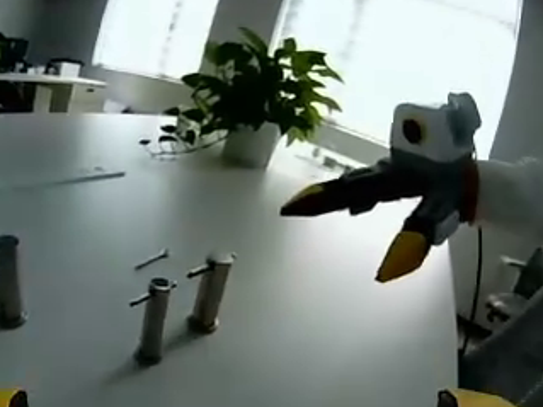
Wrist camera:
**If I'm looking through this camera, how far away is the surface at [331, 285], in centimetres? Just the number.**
42.4

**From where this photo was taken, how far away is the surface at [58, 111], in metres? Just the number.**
2.871

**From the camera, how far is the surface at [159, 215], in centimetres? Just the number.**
46.5

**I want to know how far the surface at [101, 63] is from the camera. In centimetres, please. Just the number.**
367.3

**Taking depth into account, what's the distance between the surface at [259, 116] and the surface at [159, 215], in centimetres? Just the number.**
44.5

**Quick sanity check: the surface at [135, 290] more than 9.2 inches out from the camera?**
Yes

